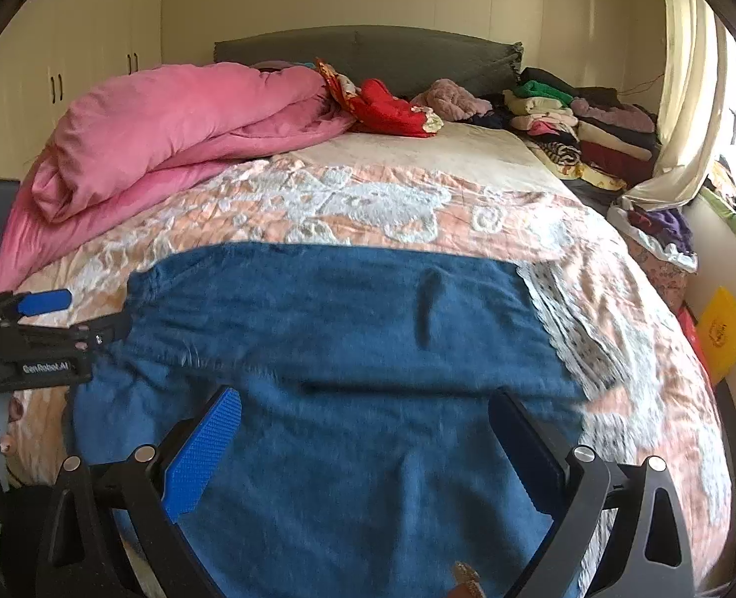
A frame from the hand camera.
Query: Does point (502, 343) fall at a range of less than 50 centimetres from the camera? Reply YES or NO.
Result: YES.
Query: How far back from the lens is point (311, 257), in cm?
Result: Roughly 31.9 centimetres.
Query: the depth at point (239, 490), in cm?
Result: Roughly 15.4 centimetres.
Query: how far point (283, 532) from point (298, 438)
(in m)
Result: Roughly 0.066 metres.
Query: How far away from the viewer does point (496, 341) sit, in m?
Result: Roughly 0.264 metres.
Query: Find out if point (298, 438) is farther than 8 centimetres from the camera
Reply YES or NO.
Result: YES.
